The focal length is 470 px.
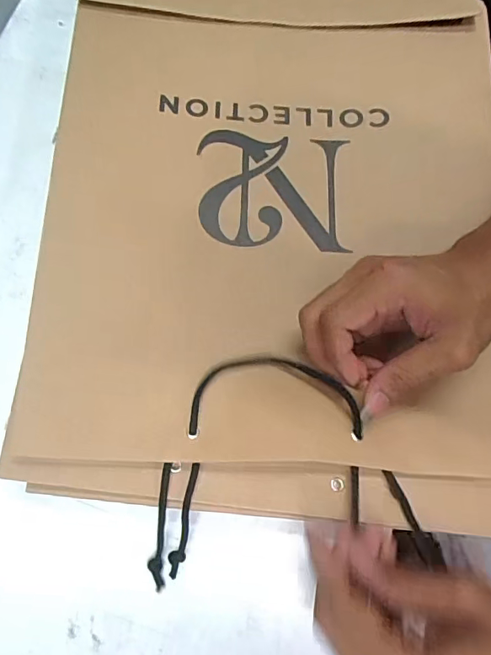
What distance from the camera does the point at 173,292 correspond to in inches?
13.30

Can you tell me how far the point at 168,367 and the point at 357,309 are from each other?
0.13 meters

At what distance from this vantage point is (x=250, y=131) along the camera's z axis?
374 mm

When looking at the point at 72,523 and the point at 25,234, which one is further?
the point at 25,234

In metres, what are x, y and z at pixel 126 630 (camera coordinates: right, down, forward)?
(-0.079, 0.198, 0.306)

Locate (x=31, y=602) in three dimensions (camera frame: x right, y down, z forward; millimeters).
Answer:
(-144, 183, 306)

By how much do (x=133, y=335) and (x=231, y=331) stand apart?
6.9 centimetres

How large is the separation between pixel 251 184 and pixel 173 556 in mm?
271

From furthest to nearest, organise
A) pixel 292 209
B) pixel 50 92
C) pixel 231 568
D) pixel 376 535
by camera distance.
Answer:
pixel 50 92 > pixel 292 209 > pixel 231 568 > pixel 376 535

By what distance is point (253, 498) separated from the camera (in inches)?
11.86

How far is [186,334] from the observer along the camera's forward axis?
33.0cm

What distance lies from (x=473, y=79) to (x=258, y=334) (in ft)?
0.90

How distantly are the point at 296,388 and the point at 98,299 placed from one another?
154mm

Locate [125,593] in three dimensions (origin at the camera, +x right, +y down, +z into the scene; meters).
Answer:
(-0.082, 0.178, 0.313)

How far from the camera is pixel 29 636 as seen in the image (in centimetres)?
30.0

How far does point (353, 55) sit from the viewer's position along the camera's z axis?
399mm

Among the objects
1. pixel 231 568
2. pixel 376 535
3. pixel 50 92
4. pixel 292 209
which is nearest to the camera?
pixel 376 535

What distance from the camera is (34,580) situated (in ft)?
1.02

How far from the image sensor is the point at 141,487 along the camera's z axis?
0.30m

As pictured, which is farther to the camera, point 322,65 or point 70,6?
point 70,6

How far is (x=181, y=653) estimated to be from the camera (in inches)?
11.97

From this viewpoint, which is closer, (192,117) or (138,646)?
(138,646)

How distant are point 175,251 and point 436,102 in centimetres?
24.7
